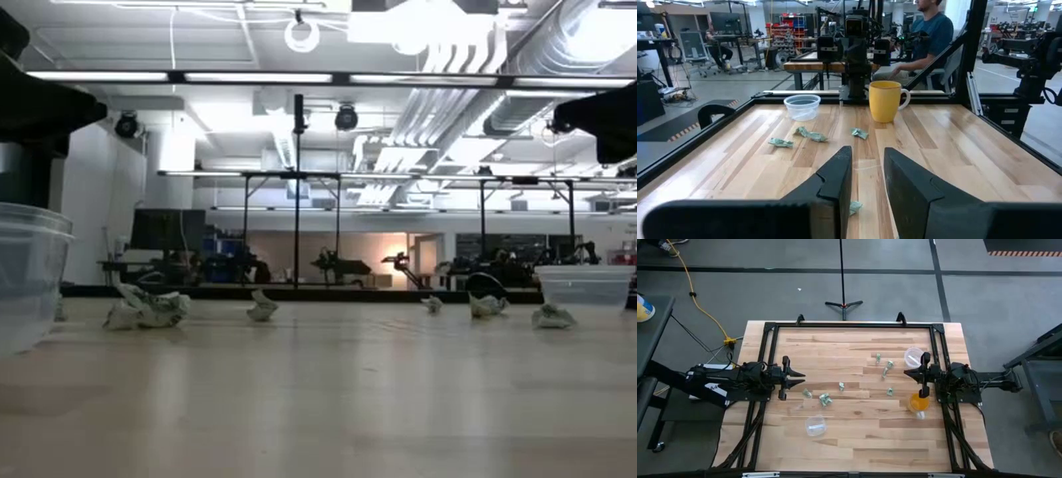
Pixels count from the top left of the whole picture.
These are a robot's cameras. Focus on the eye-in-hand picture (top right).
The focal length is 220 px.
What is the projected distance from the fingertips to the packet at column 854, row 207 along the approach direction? 0.154 m
